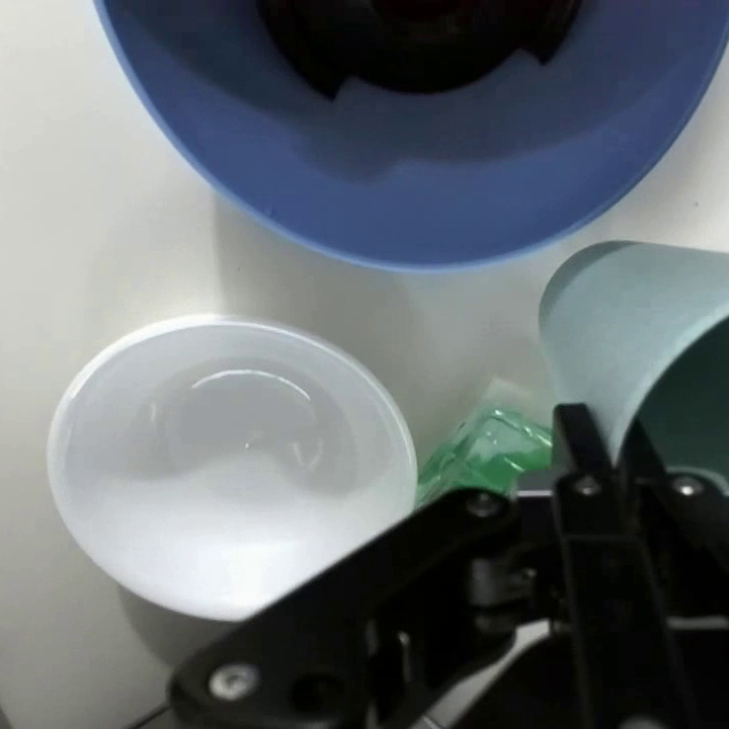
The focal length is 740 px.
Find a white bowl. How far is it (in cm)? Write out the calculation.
Position in the image: (234, 457)
Opposite edges: (79, 544), (360, 365)
Apparent size = sqrt((360 - 79)^2 + (544 - 365)^2) = 333 px
True size: about 13.0 cm
Distance = focal length * true size / apparent size = 740 * 13.0 / 333 = 28.9 cm
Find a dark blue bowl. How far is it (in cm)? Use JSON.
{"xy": [440, 180], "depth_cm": 26.3}
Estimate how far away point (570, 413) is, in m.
0.162
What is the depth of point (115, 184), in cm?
26.9
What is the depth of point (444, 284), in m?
0.295
